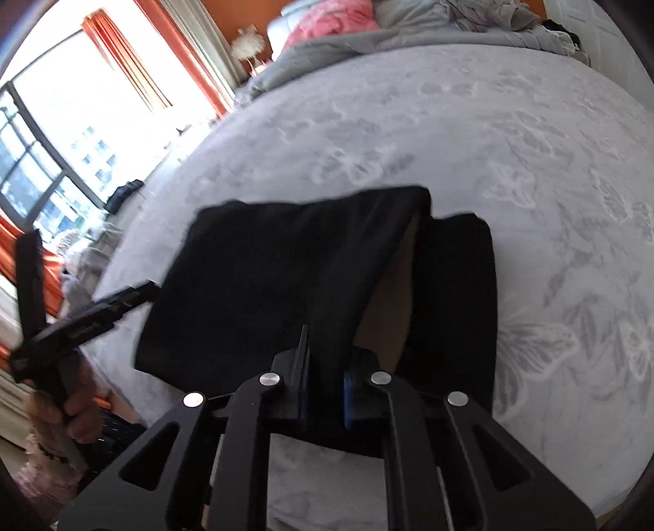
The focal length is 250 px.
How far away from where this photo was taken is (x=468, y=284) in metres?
0.142

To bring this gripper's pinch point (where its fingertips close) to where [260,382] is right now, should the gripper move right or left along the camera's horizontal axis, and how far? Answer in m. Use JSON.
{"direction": "left", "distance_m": 0.022}

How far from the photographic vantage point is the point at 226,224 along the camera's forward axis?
240 mm

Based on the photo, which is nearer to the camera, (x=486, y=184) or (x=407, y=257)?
(x=407, y=257)

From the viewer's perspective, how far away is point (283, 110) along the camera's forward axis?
0.578 m

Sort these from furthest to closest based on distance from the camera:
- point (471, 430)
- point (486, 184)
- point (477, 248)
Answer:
1. point (486, 184)
2. point (477, 248)
3. point (471, 430)

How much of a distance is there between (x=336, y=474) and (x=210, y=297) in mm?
177

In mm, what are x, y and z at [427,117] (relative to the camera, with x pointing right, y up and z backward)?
(158, 229, -316)

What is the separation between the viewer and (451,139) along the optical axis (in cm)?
26.7

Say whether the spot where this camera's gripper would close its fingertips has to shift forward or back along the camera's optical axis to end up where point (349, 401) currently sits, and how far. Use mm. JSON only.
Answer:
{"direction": "back", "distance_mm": 60}

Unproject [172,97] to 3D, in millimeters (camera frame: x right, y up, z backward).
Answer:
(-1441, 1586, -1643)

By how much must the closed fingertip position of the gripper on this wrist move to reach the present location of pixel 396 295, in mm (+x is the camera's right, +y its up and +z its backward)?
(41, 19, -13)

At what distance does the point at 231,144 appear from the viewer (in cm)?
56.1

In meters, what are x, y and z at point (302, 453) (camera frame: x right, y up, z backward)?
(-0.016, -0.135, -0.143)

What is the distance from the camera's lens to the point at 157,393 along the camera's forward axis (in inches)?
8.53

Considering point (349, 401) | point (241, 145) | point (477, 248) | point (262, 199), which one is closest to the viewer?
point (349, 401)

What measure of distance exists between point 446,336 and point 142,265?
0.509 m

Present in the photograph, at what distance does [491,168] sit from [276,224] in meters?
0.238

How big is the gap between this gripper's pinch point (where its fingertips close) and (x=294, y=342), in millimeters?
45

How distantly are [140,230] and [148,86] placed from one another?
2.143 meters

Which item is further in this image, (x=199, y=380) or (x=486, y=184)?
(x=486, y=184)

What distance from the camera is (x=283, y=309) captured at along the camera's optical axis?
18.0 cm

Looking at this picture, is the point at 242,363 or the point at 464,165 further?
the point at 464,165

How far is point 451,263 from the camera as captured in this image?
0.150 m

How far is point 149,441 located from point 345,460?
0.449 feet

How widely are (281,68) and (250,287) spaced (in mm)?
1081

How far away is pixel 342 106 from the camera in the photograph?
448mm
